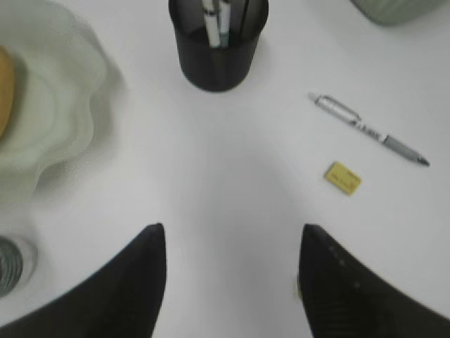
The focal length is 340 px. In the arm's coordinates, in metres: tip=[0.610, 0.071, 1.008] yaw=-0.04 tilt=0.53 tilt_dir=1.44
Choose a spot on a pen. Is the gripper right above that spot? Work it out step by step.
Pen: pixel (324, 101)
Where the gripper would land: (216, 227)
Error right in the picture ~ 0.114 m
Error up in the picture ~ 0.133 m
Picture right, in the arm's axes = (cos(yaw), sin(yaw)) = (cos(-0.04), sin(-0.04)) = (0.999, -0.040)
Picture up, in the arm's axes = (-sin(yaw), cos(yaw)) = (0.040, 0.999)
Move = error right * picture right + error up * picture up = 0.114 * (0.999, -0.040) + 0.133 * (0.040, 0.999) = (0.119, 0.128) m
New position = tip + move = (0.610, 0.071) + (0.119, 0.128) = (0.729, 0.199) m
Length of the move = sqrt(0.119**2 + 0.128**2) = 0.175 m
Lined up (within 0.02 m)? 0.175 >= 0.02, so no
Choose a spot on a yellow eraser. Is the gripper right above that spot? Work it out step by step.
Yellow eraser: pixel (339, 175)
Where the gripper would land: (216, 227)
Error right in the picture ~ 0.125 m
Error up in the picture ~ 0.053 m
Picture right, in the arm's axes = (cos(yaw), sin(yaw)) = (cos(-0.04), sin(-0.04)) = (0.999, -0.040)
Picture up, in the arm's axes = (-sin(yaw), cos(yaw)) = (0.040, 0.999)
Move = error right * picture right + error up * picture up = 0.125 * (0.999, -0.040) + 0.053 * (0.040, 0.999) = (0.127, 0.048) m
New position = tip + move = (0.610, 0.071) + (0.127, 0.048) = (0.737, 0.119) m
Length of the move = sqrt(0.127**2 + 0.048**2) = 0.136 m
Lined up (within 0.02 m)? 0.136 >= 0.02, so no
